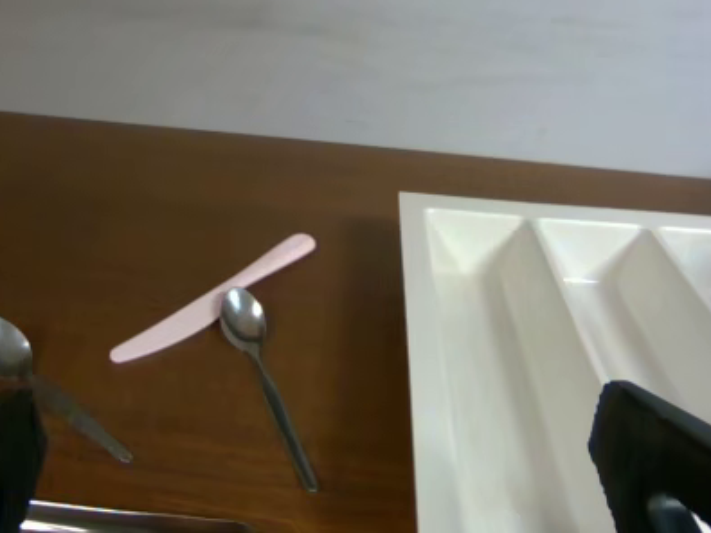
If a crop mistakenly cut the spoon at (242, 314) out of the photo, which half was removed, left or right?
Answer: Left
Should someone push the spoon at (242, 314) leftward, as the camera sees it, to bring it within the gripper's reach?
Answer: No
